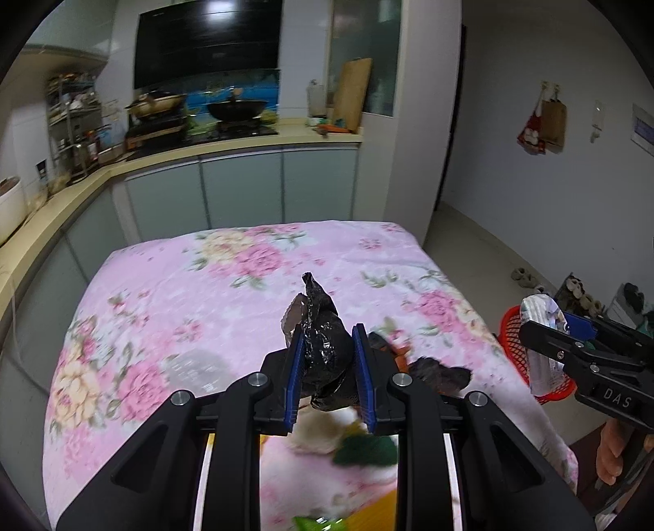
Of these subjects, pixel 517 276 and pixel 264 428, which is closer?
pixel 264 428

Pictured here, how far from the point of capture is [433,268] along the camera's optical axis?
426mm

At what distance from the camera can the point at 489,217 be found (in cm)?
190.0

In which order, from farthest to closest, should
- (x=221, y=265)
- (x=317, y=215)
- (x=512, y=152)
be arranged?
1. (x=512, y=152)
2. (x=317, y=215)
3. (x=221, y=265)

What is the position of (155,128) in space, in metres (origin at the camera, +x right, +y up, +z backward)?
(-0.768, 0.643, -0.801)

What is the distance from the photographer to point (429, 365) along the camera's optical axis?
21.2 cm

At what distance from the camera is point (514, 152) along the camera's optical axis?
1437 mm

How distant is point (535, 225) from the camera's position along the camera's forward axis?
4.800 feet

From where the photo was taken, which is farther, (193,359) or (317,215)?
(317,215)

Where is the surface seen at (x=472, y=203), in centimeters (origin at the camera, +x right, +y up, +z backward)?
(138.4, 64.2, -203.7)

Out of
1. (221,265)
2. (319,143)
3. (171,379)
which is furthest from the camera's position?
(319,143)

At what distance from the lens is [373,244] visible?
1.550 ft

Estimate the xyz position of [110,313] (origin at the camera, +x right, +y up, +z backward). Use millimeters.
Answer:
(-330, -65, -277)

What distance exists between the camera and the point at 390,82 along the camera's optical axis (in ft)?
2.606

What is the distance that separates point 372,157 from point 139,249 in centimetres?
100.5

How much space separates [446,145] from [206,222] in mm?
1172

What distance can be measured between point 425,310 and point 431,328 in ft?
0.108

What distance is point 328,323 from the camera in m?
0.117

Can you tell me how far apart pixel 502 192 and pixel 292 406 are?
2.328m

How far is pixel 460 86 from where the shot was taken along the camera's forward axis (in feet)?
5.262

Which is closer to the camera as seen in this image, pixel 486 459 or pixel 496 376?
pixel 486 459

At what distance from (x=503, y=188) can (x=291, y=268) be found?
2.124 metres

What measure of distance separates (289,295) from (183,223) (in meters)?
0.928
